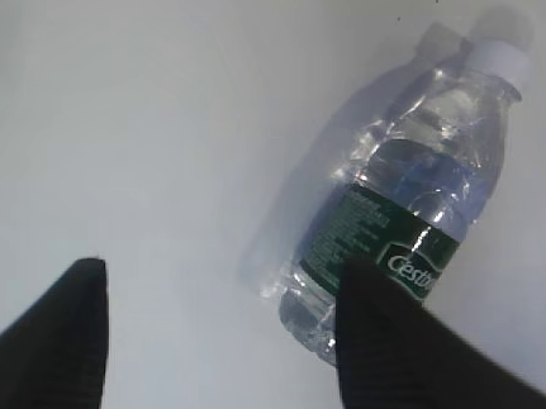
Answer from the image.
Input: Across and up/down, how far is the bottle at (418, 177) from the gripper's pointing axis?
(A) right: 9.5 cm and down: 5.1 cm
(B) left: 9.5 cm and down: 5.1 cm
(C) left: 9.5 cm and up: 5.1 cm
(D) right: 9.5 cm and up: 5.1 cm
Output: (A) right: 9.5 cm and down: 5.1 cm
